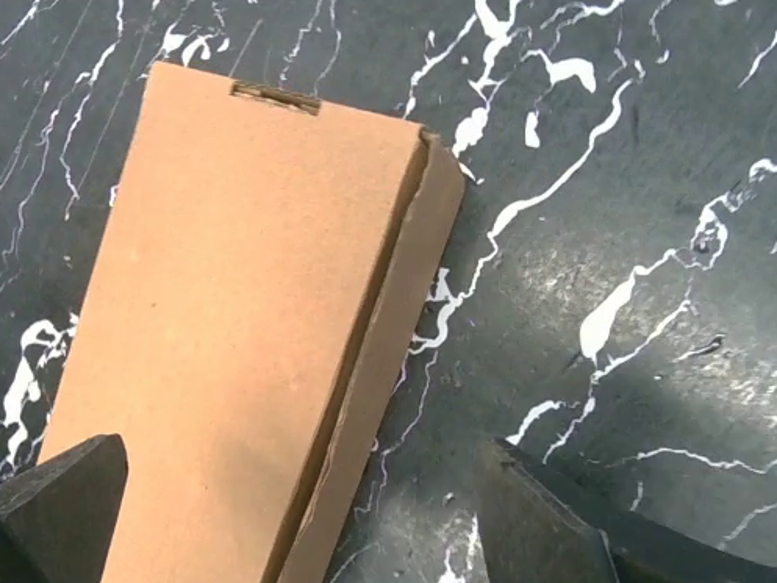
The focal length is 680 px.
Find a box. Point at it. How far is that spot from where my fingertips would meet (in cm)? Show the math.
Where the fingertips would meet: pixel (293, 451), depth ~ 14.9 cm
Box: pixel (288, 196), depth ~ 18.9 cm
Forward = object depth - fingertip depth = 18.9 - 14.9 = 4.0 cm
Right of the fingertips ~ -0.4 cm
Down from the fingertips ~ -6.6 cm
Distance = sqrt(forward**2 + right**2 + down**2) = sqrt(4.0**2 + (-0.4)**2 + (-6.6)**2) = 7.7 cm
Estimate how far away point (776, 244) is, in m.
0.19
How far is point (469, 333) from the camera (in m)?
0.22
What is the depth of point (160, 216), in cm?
20.6
